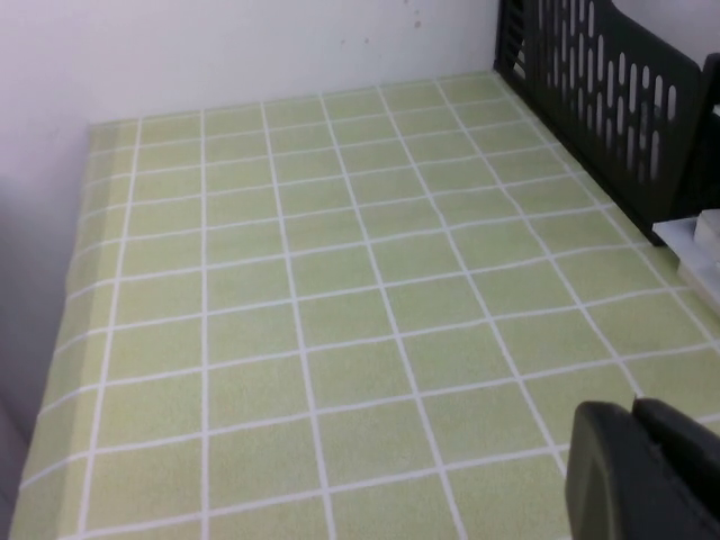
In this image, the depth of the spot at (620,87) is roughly 40 cm.
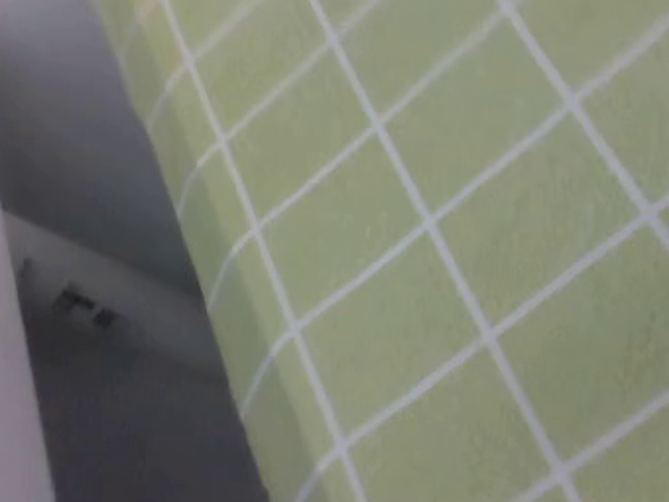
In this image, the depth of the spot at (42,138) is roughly 71 cm.
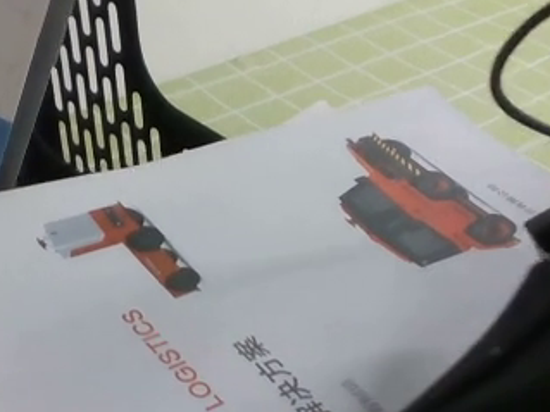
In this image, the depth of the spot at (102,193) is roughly 37 cm.
